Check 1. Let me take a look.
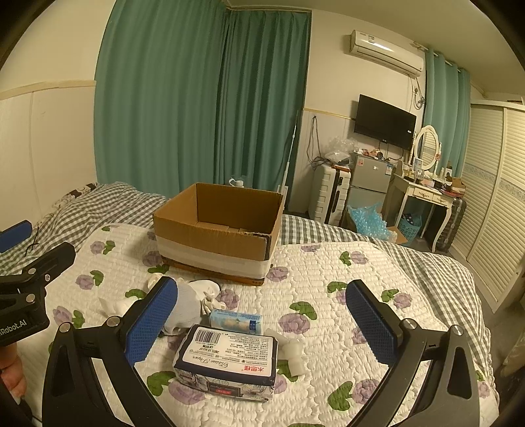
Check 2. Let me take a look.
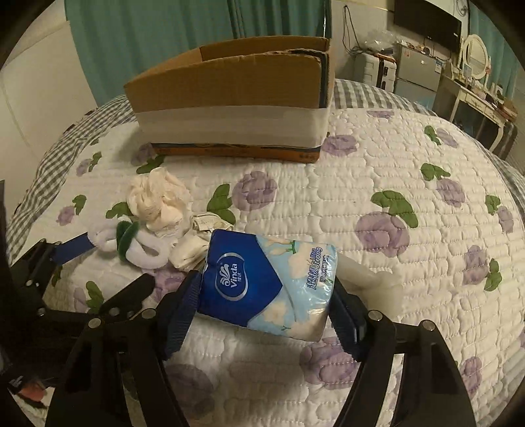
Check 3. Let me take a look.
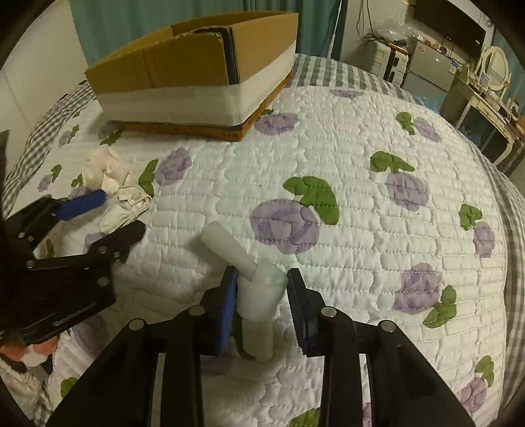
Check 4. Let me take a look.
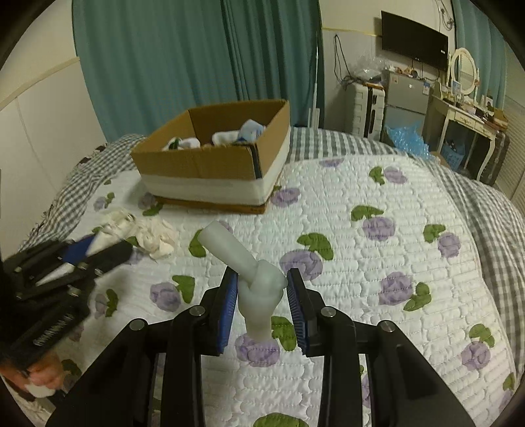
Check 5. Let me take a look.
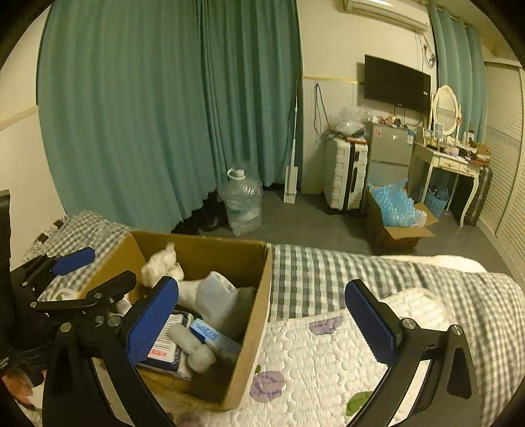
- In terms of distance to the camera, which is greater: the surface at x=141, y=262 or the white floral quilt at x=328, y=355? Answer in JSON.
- {"estimate": "surface at x=141, y=262"}
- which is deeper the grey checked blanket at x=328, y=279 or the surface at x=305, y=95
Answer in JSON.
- {"estimate": "surface at x=305, y=95"}
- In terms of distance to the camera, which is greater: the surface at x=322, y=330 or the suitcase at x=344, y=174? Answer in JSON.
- {"estimate": "suitcase at x=344, y=174"}
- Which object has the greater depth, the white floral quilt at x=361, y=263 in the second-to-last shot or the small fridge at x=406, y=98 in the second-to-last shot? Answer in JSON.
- {"estimate": "small fridge"}
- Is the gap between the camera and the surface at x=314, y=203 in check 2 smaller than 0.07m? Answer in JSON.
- {"estimate": false}
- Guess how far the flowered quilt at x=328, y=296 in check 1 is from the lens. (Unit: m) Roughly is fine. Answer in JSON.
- {"estimate_m": 0.3}
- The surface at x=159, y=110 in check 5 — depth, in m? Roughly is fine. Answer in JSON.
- {"estimate_m": 1.1}
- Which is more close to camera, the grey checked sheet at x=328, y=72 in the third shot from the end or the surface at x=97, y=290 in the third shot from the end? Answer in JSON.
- {"estimate": "surface at x=97, y=290 in the third shot from the end"}
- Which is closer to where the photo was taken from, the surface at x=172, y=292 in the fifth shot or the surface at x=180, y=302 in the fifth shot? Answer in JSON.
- {"estimate": "surface at x=172, y=292 in the fifth shot"}
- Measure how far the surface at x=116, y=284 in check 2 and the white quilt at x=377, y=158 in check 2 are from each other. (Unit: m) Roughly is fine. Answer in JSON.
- {"estimate_m": 0.3}
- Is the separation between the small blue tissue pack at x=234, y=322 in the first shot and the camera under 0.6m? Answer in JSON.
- {"estimate": true}
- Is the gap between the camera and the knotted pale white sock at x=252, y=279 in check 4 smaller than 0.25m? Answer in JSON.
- {"estimate": true}
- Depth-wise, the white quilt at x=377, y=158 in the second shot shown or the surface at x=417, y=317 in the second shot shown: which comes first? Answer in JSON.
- {"estimate": "surface at x=417, y=317 in the second shot shown"}
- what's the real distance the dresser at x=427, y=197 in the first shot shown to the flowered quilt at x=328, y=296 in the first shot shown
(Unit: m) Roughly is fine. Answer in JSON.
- {"estimate_m": 2.0}
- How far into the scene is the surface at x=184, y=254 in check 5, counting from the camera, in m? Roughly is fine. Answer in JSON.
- {"estimate_m": 0.3}
